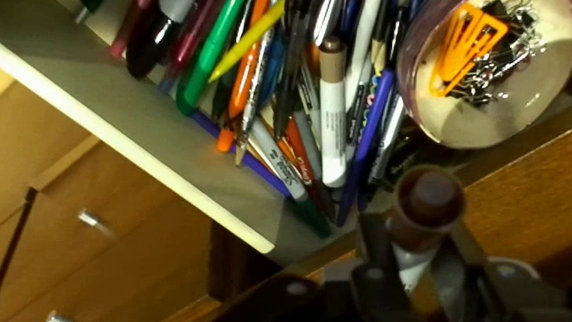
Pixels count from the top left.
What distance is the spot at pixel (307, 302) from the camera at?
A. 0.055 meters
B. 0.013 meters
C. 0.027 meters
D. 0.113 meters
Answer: D.
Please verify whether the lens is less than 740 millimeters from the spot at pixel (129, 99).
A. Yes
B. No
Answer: A.
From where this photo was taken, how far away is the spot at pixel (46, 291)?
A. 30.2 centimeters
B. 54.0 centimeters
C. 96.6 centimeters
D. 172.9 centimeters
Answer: B.
